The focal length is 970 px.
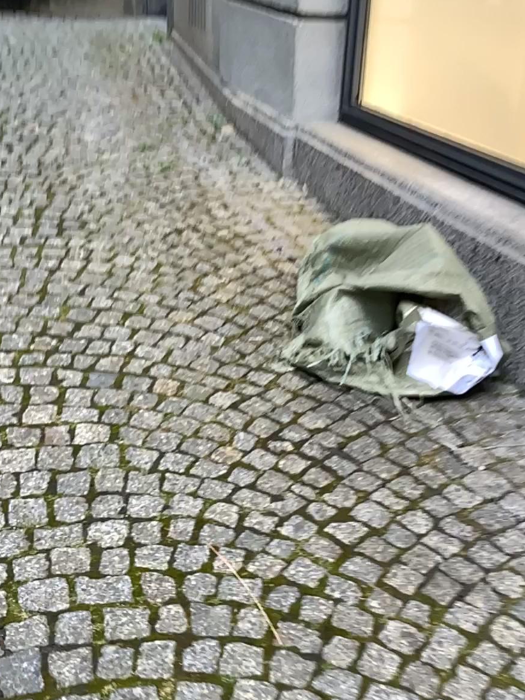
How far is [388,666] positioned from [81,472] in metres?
0.60

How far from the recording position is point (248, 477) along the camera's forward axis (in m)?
1.59

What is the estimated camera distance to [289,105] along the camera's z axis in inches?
121

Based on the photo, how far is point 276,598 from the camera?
1.32 meters

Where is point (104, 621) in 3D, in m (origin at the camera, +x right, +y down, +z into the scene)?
(-0.20, 0.35, 1.27)

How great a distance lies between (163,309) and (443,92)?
146 centimetres

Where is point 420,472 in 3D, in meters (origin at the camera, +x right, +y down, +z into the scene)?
(0.27, 0.20, 1.62)

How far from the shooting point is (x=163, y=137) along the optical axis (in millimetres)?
3211

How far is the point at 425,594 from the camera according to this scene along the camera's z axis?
1.35 metres

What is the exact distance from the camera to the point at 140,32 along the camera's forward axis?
471 cm

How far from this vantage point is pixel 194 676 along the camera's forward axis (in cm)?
119

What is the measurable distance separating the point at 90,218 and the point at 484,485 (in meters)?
1.38

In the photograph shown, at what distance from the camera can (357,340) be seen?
6.11ft

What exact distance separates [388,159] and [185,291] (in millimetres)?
624

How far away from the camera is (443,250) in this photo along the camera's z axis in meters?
1.90

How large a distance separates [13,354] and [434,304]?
0.82 metres

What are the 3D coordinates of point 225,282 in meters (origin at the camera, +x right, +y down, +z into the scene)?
(-0.08, -0.16, 2.25)
